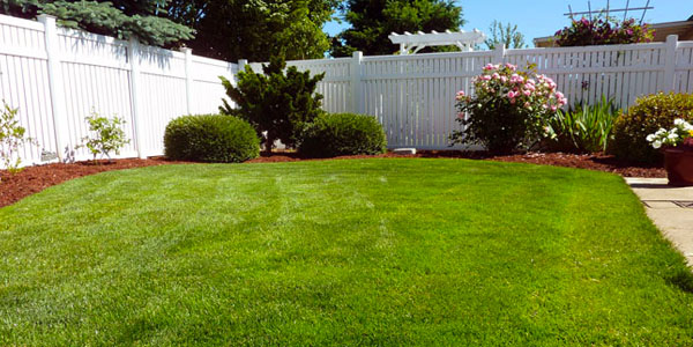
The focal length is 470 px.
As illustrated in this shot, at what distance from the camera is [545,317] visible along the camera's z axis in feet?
6.94

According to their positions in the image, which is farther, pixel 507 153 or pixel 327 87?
pixel 327 87

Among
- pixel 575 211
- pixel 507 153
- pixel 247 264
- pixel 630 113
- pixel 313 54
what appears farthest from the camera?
pixel 313 54

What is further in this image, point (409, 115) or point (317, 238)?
point (409, 115)

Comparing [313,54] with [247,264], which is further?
[313,54]

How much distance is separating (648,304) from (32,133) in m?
6.88

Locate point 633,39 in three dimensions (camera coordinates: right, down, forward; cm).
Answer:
(558, -259, 909)

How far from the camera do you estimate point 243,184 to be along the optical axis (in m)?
5.27

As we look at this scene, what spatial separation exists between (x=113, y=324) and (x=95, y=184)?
145 inches

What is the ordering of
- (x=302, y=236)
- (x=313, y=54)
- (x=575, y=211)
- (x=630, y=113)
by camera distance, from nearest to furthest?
1. (x=302, y=236)
2. (x=575, y=211)
3. (x=630, y=113)
4. (x=313, y=54)

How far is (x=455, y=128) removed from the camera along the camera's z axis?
379 inches

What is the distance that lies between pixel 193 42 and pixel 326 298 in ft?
43.0

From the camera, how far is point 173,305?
2.26m

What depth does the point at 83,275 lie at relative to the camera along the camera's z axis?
2645 millimetres

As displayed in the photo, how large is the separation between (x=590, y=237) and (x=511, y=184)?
1925 millimetres

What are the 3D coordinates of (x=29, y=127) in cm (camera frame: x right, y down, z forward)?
(-412, -59, 608)

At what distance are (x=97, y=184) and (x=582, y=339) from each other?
16.6 feet

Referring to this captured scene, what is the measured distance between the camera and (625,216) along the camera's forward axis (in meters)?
3.70

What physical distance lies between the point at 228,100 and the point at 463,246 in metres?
8.76

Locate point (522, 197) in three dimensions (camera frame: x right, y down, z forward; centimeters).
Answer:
(166, 22, 441)

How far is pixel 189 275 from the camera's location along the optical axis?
2.60 m

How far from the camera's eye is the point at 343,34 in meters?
25.5

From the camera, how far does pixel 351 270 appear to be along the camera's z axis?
8.64ft
